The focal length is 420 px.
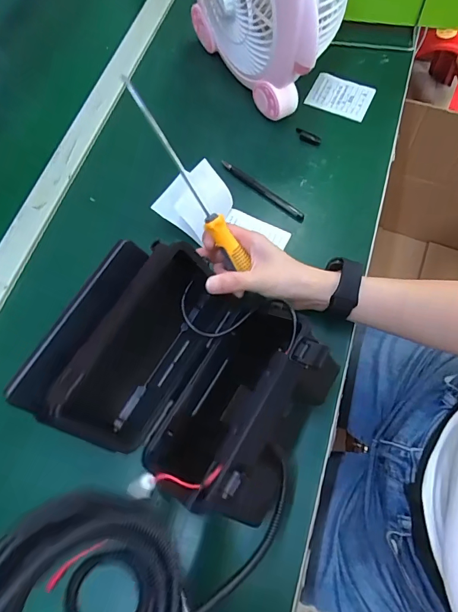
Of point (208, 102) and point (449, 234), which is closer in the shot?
point (208, 102)

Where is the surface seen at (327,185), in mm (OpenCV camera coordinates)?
(129, -156, 522)

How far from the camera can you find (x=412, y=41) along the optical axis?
22.52 inches

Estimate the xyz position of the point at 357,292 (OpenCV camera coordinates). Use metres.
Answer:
(0.135, -0.015, 0.421)

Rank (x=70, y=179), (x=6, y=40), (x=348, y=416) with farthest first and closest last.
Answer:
(x=6, y=40), (x=348, y=416), (x=70, y=179)

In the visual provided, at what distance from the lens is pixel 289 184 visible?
0.53 meters

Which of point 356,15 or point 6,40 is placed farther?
point 6,40

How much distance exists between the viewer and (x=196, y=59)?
62.6 centimetres

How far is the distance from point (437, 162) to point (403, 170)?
80 mm

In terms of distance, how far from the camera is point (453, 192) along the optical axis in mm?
1018

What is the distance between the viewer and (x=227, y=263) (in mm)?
430

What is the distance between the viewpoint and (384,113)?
1.830ft

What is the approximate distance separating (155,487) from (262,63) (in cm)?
49.3

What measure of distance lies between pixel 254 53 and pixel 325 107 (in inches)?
4.89

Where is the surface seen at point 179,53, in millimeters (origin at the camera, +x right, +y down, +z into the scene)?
(-74, -389, 625)

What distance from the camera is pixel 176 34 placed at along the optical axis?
62.1cm

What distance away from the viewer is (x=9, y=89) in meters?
2.01

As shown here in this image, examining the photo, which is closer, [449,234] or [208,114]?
[208,114]

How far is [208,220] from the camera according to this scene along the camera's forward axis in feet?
1.35

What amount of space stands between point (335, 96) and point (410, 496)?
0.52m

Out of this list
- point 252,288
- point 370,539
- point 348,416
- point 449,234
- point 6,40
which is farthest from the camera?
point 6,40

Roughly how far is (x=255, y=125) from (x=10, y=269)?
0.37m

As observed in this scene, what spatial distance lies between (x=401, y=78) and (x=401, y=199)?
0.56 metres
